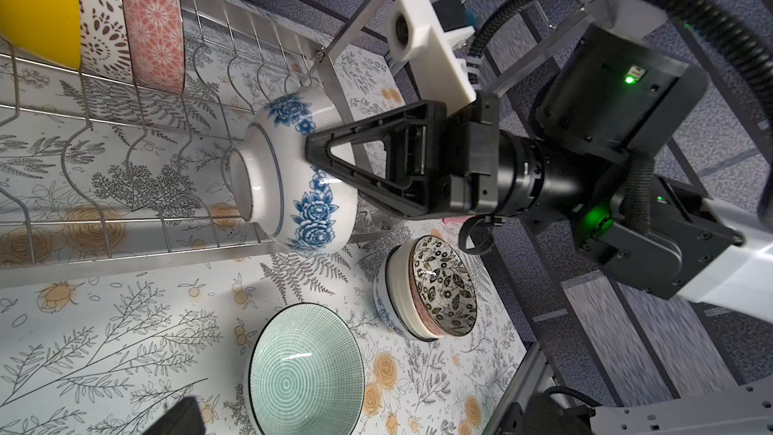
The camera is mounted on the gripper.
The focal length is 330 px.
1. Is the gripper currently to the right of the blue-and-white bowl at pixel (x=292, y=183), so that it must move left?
yes
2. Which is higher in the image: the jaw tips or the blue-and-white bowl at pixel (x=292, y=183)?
the blue-and-white bowl at pixel (x=292, y=183)
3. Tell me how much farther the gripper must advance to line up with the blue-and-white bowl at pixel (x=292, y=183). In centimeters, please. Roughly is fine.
about 13 centimeters
